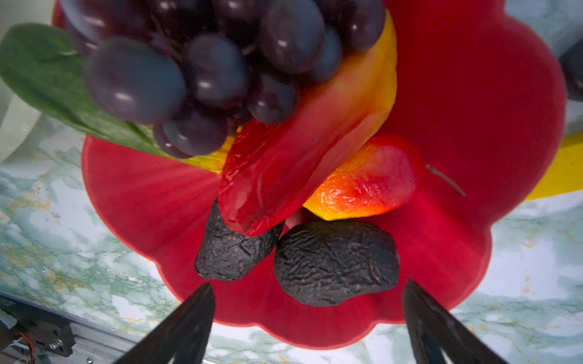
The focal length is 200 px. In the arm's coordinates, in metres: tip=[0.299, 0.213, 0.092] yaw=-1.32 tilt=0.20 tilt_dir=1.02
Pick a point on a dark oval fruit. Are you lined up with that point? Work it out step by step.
Dark oval fruit: pixel (337, 259)
Going straight down, the gripper lands at: (311, 252)
Offset right in the image ≈ 0.015 m
Offset up in the image ≈ -0.003 m
Image right, in the arm's axes = (cos(yaw), sin(yaw)) = (cos(-1.32), sin(-1.32)) = (0.248, -0.969)
Image up, in the arm's axes = (-sin(yaw), cos(yaw)) = (0.969, 0.248)
Move = offset right × image right + offset up × image up = 0.015 × (0.248, -0.969) + (-0.003) × (0.969, 0.248) = (0.001, -0.015) m
New position = tip + move = (0.299, 0.213) + (0.001, -0.015) = (0.300, 0.198) m
Distance to move = √(0.001² + (-0.015)²) = 0.015 m
Lined up (within 0.02 m)? 0.015 < 0.02, so yes
